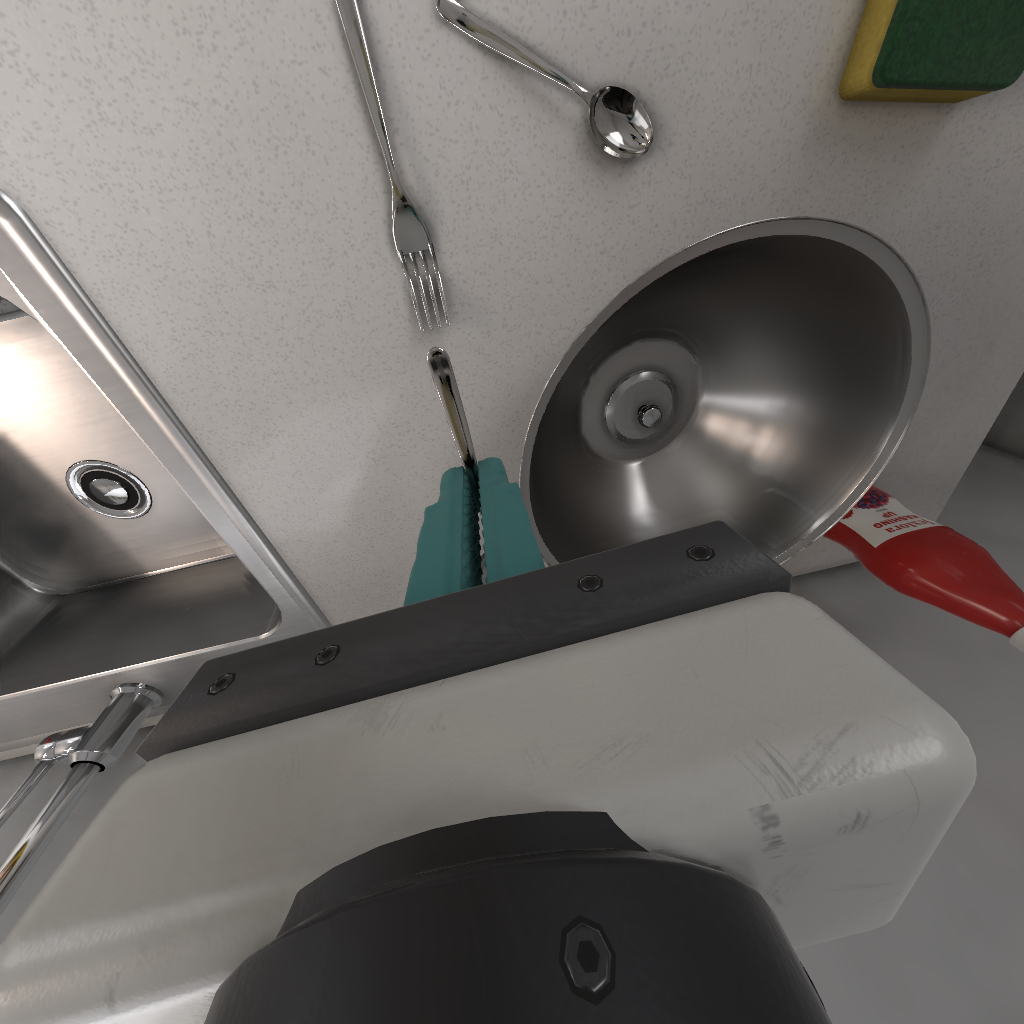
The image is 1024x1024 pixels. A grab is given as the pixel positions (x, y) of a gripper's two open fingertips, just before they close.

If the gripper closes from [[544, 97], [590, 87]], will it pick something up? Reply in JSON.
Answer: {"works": false, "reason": "too_narrow"}

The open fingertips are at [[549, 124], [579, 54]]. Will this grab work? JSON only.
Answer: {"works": true}

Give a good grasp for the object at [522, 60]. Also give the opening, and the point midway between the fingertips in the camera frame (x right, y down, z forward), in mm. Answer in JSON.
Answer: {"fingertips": [[555, 121], [579, 61]], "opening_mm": 28, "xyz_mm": [33, -251, 226]}

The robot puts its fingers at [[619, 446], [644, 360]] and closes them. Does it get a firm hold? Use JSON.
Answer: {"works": true}

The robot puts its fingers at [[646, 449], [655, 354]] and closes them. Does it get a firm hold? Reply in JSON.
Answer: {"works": true}

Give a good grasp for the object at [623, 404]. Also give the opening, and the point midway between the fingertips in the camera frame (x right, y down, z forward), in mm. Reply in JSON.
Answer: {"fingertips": [[607, 447], [676, 366]], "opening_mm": 90, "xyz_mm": [118, -95, 346]}

